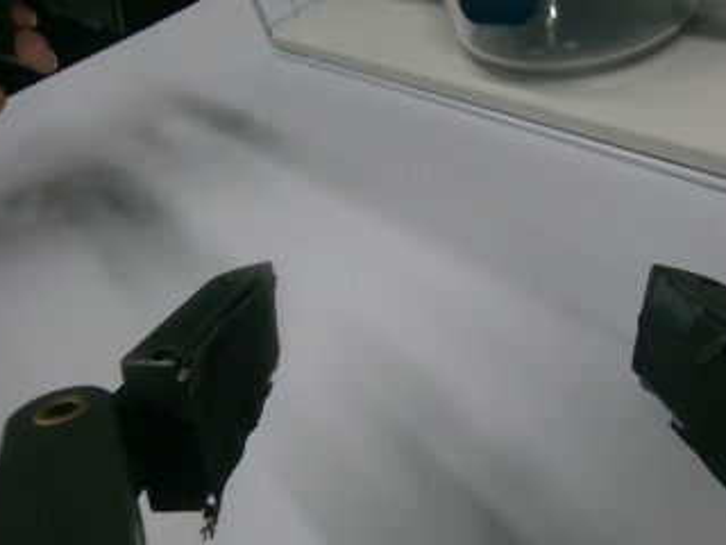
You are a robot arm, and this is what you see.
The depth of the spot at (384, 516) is 14.2 cm.
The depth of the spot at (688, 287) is 7.8 cm.
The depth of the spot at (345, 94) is 31.4 cm.
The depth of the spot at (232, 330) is 7.8 cm.
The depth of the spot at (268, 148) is 29.5 cm.
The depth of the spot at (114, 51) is 49.2 cm.
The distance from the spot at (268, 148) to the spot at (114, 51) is 30.2 cm.
